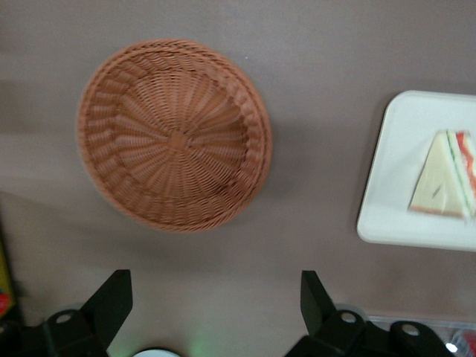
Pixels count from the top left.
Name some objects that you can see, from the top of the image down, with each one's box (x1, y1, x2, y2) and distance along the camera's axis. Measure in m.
brown wicker basket: [77, 39, 271, 232]; 0.470 m
white rectangular tray: [357, 91, 476, 251]; 0.459 m
sandwich wedge: [409, 130, 476, 219]; 0.497 m

